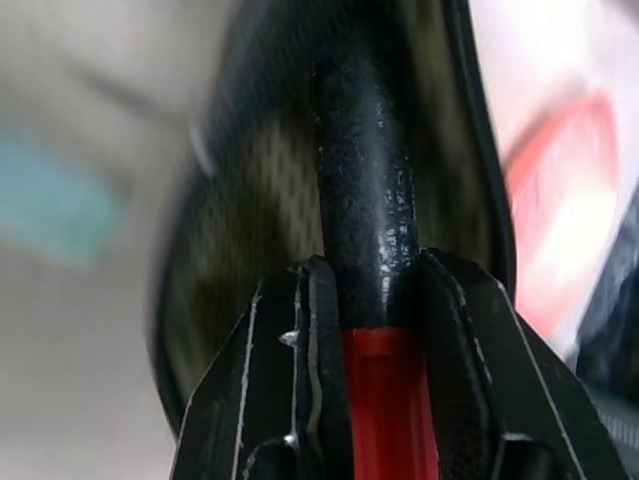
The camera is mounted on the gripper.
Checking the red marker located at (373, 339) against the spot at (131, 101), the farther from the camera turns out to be the spot at (131, 101).
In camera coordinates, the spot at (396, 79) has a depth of 9.8 centimetres.
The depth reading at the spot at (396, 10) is 9.2 centimetres.
